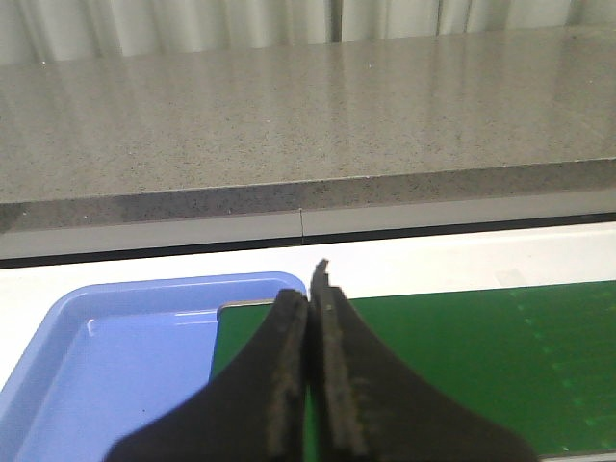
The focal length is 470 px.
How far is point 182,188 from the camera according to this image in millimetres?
557

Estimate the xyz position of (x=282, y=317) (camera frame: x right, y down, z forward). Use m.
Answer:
(-0.006, 0.022, 0.099)

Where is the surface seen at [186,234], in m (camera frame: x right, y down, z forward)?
(-0.155, 0.031, 0.598)

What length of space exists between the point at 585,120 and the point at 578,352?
1.316ft

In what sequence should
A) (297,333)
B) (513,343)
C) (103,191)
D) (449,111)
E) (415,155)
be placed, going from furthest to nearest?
(449,111) → (415,155) → (103,191) → (513,343) → (297,333)

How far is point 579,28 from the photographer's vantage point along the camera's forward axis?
1053mm

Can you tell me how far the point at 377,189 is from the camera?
56.9cm

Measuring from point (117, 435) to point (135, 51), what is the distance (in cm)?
91.2

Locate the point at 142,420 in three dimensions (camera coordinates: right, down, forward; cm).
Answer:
(-14.2, 18.0, 40.6)

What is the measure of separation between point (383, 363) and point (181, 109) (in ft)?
2.488

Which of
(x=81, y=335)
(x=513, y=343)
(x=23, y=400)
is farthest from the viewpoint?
(x=81, y=335)

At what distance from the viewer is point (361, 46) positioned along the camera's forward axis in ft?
3.443

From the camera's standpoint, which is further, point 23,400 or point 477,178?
point 477,178

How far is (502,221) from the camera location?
0.609 metres

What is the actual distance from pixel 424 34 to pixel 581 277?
0.714 m

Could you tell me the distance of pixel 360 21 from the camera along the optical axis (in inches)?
41.10

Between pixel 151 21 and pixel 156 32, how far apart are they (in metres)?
0.023

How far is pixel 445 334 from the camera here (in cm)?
38.4

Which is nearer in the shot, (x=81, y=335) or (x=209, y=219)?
(x=81, y=335)

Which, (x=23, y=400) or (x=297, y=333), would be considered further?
(x=23, y=400)

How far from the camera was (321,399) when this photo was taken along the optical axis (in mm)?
82

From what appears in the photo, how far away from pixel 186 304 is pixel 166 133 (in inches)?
11.54

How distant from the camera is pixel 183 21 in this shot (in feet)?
3.448
